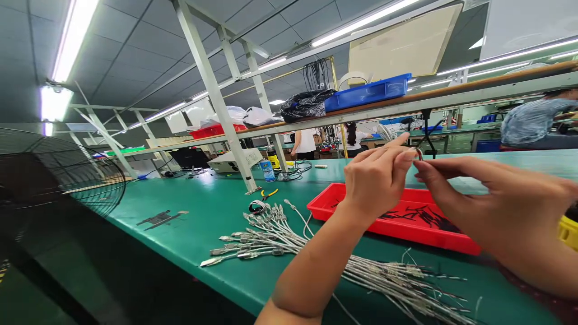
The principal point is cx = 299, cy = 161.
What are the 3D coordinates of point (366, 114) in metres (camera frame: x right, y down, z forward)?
(0.213, -0.198, 0.452)

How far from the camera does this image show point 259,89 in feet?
3.068

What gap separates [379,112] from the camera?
432mm

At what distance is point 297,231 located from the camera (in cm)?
42.3

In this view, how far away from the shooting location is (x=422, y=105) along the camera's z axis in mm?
392

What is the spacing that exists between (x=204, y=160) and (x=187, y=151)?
268mm

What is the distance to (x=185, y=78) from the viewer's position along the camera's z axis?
11.842ft

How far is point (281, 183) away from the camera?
103.3 centimetres

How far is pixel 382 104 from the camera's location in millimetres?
422

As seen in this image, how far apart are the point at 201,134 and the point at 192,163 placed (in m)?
1.418

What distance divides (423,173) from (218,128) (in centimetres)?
93.4

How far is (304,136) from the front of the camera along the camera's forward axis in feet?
8.816

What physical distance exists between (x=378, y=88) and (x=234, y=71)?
781mm

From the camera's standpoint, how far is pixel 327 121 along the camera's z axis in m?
0.511

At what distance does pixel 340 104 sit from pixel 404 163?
38.8 centimetres

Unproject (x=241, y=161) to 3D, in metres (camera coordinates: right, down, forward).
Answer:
(-0.310, 0.005, 0.749)

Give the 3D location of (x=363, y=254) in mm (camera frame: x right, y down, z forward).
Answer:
(157, 310, 351)
